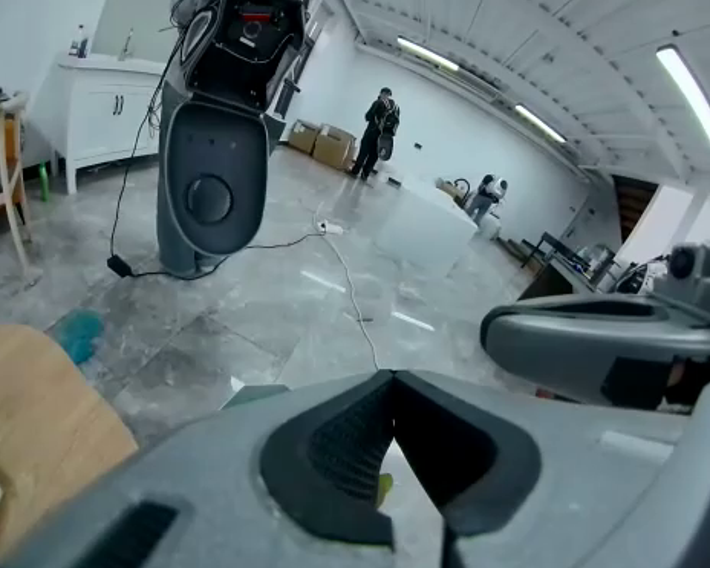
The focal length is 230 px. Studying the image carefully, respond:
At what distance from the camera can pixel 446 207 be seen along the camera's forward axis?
1.745 metres

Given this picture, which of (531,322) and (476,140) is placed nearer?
(531,322)

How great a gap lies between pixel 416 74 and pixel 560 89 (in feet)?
9.778

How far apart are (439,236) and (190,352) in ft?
5.933

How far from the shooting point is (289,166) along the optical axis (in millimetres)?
2845

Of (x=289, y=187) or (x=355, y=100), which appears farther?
(x=355, y=100)

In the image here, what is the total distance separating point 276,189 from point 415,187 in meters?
1.334

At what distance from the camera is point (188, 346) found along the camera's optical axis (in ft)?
2.502

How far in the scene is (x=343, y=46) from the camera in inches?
124.67

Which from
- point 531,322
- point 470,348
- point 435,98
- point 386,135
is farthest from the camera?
point 435,98

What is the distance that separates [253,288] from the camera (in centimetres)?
109.4

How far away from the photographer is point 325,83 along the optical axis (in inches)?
137.78

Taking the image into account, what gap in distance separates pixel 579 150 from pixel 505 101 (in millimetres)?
1804

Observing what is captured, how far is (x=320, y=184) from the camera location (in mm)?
2714

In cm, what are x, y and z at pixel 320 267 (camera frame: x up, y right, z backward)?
(10.3, -21.5, -143.8)

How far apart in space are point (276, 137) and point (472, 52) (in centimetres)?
335.2

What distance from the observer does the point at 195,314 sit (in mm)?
864

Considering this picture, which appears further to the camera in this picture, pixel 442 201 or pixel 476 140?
pixel 476 140

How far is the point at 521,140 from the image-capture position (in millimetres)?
3675

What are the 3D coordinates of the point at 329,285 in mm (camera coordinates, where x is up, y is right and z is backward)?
(-10, -146, -1337)

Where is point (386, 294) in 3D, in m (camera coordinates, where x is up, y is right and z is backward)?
(-0.071, 0.200, -1.480)

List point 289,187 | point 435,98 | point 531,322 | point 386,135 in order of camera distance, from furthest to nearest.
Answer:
point 435,98 → point 386,135 → point 289,187 → point 531,322

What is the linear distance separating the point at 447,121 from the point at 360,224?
3862 millimetres
